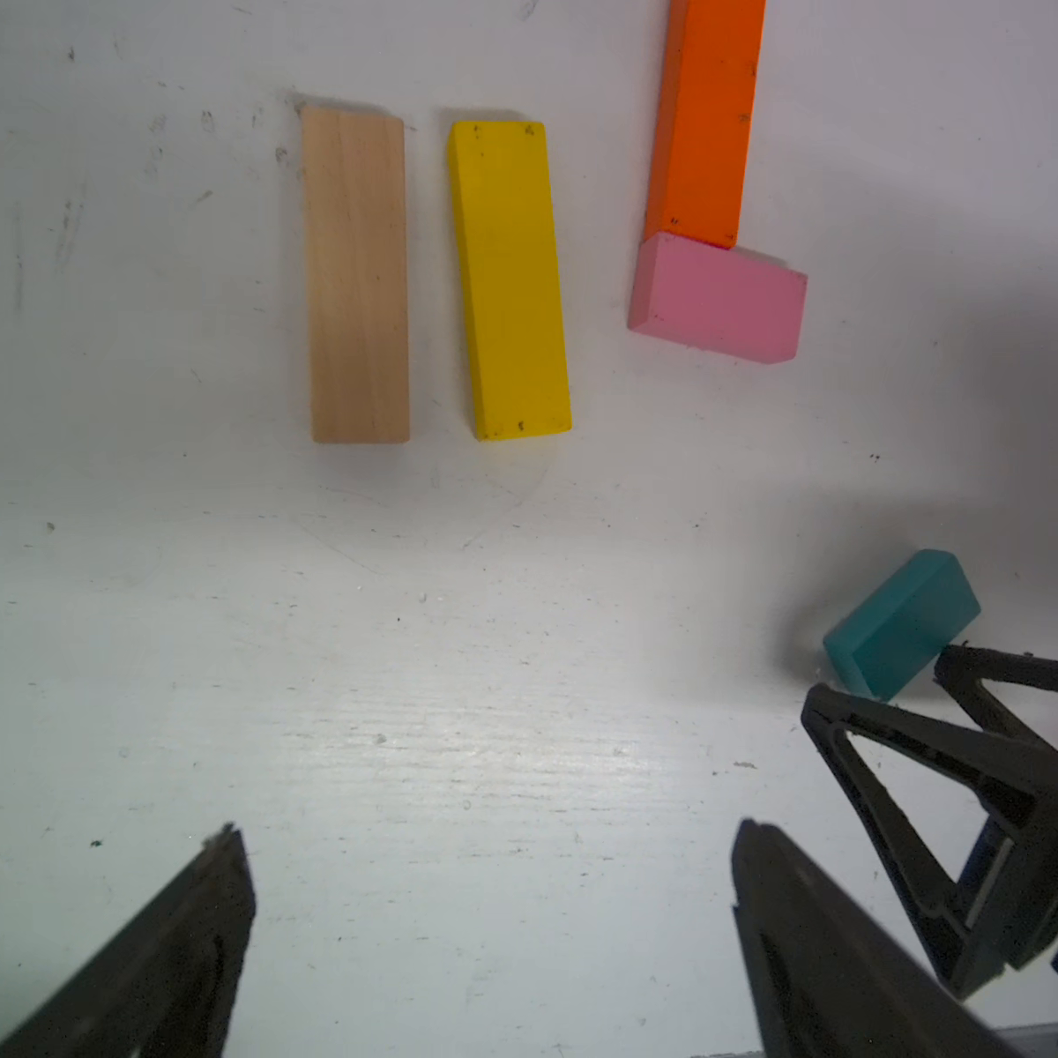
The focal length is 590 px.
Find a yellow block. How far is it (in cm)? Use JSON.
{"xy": [497, 152], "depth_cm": 18.0}
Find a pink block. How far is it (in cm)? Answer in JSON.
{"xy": [715, 299], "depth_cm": 19.7}
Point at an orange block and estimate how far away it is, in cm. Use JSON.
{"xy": [697, 68], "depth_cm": 19.2}
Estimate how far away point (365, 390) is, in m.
0.180
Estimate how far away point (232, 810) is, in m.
0.188
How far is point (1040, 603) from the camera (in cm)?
26.2
